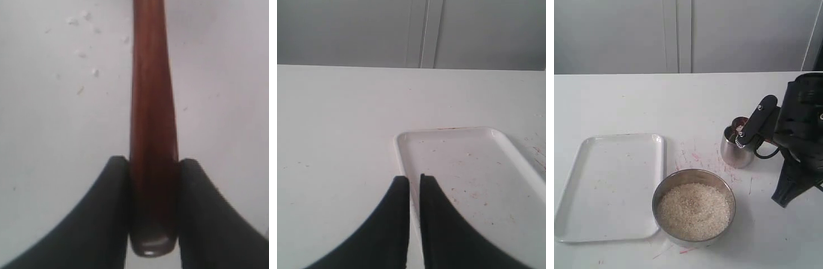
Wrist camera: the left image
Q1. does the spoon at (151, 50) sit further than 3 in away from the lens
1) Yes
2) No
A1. 1

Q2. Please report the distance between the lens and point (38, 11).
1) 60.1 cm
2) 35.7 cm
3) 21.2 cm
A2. 3

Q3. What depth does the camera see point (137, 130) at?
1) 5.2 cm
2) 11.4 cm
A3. 2

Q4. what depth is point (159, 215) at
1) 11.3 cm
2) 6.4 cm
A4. 1

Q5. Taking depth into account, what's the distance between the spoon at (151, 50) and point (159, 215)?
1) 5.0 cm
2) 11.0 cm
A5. 1

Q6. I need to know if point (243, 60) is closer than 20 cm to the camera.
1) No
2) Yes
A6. 1

